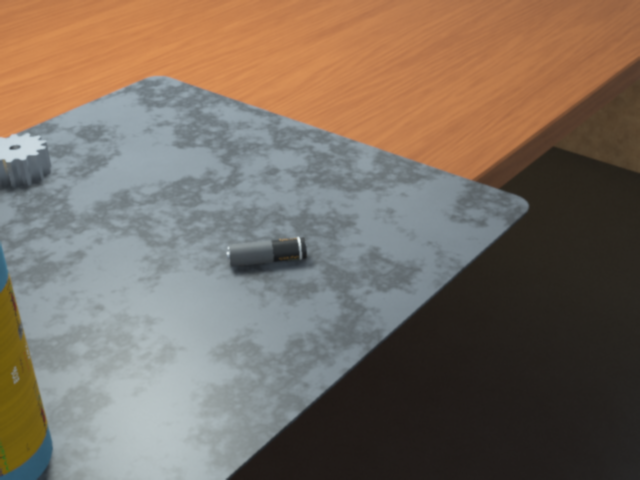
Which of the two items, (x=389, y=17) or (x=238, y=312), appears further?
(x=389, y=17)

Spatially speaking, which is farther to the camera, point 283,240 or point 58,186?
point 58,186

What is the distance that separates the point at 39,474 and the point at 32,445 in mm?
20

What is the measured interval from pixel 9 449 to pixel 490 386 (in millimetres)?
1041

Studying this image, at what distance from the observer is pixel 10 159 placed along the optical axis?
0.655 metres

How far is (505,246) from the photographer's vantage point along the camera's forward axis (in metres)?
1.676

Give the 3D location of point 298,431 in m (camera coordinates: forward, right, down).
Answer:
(1.284, -0.031, 0.279)

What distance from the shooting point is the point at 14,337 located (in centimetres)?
39.1

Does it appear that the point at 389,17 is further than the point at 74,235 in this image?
Yes

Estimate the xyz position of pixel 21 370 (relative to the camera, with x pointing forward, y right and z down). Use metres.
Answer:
(0.400, -0.135, 0.059)

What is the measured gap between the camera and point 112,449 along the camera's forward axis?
44.3 centimetres

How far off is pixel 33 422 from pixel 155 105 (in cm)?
42.1

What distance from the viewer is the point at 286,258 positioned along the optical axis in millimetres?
572

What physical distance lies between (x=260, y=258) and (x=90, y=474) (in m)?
0.187

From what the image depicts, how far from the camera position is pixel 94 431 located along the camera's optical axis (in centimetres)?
45.3

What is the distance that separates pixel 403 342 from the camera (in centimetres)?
144.7

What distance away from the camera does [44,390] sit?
479mm
